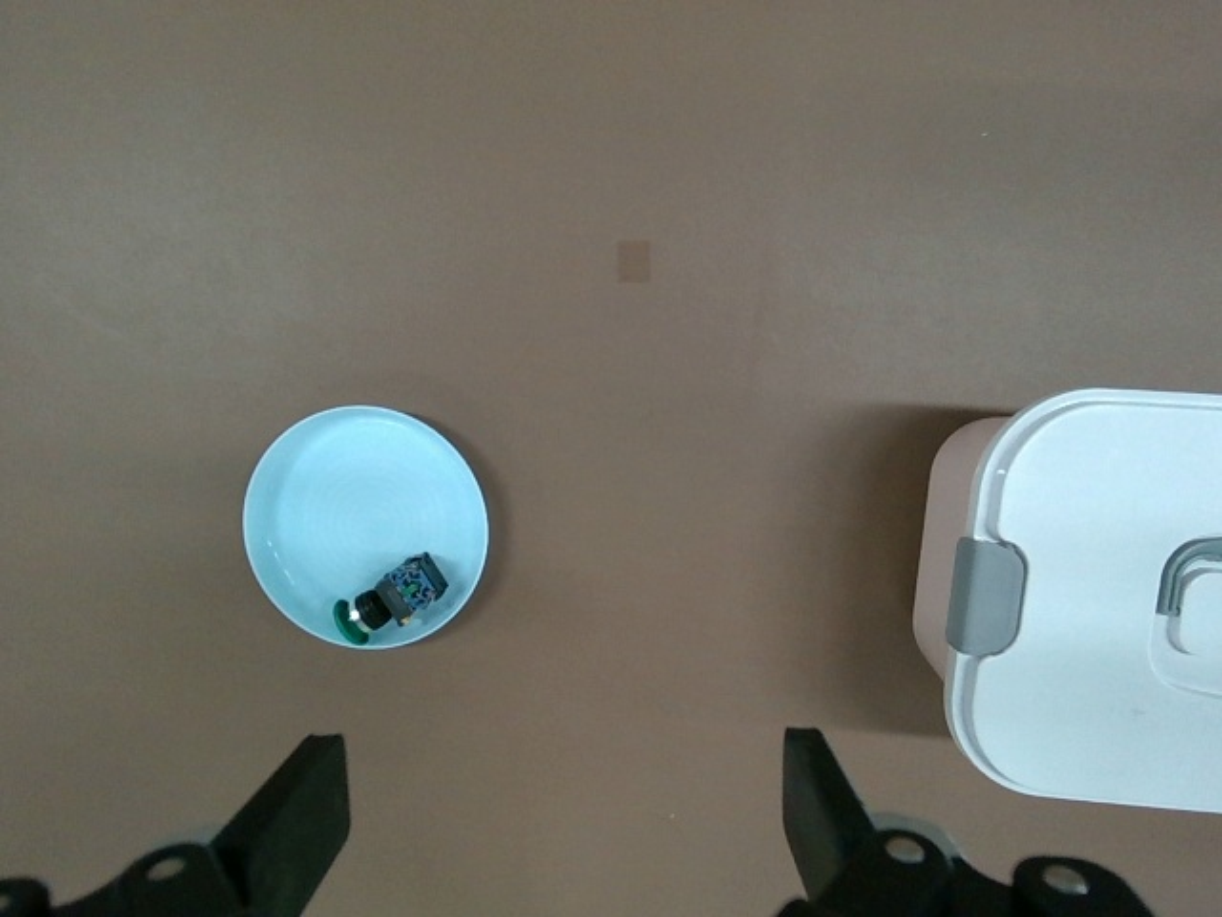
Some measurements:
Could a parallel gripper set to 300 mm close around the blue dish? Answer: yes
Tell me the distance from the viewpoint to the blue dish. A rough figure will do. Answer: Looks like 564 mm.
